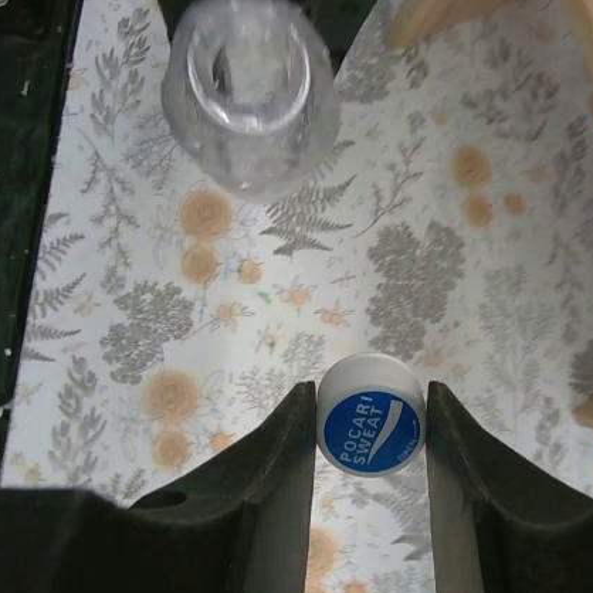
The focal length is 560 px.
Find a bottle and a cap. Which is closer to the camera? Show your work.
Bottle: pixel (247, 87), depth ≈ 17.2 cm
Cap: pixel (370, 403), depth ≈ 14.0 cm
Comparison: 14.0 < 17.2
Closer to the camera: cap
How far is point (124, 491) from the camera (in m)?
0.425
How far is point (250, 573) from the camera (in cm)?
7.0
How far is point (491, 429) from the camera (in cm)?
51.0
